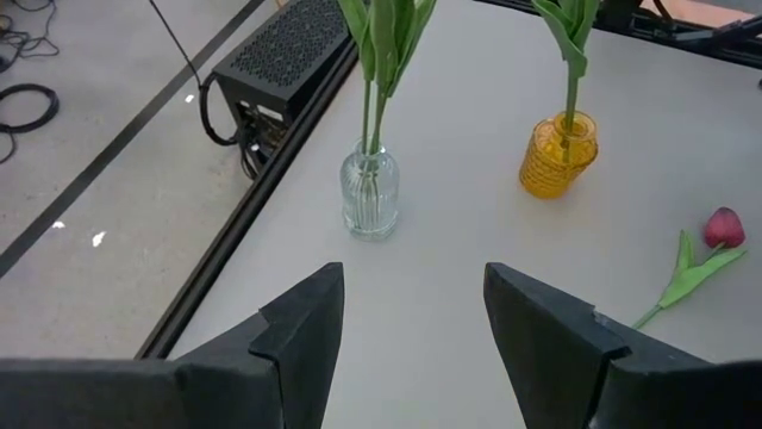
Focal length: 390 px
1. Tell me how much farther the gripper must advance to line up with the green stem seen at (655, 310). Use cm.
25.5 centimetres.
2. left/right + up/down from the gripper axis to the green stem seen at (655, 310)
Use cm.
Right: 27.9 centimetres / down: 17.6 centimetres.
